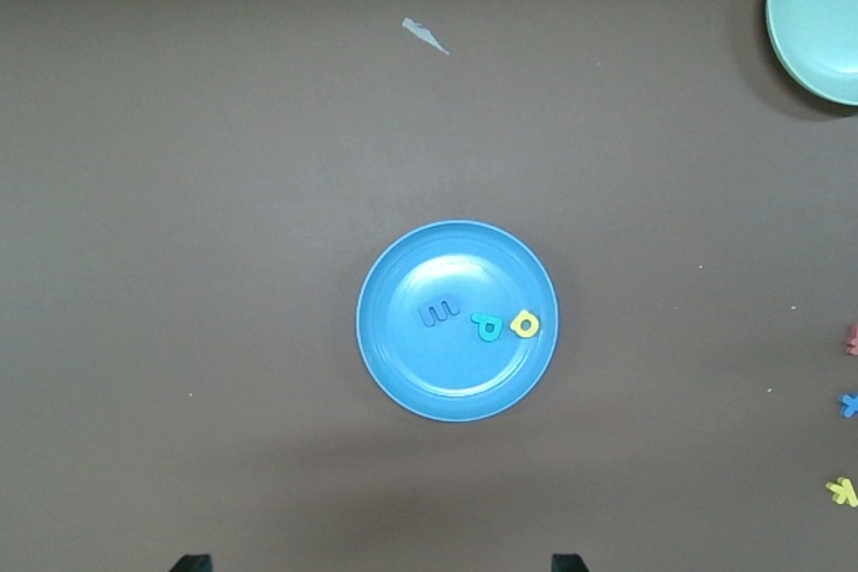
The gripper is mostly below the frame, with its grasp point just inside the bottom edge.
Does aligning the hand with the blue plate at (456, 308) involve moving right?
yes
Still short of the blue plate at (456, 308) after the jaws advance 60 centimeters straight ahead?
no
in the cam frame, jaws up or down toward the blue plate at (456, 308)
up
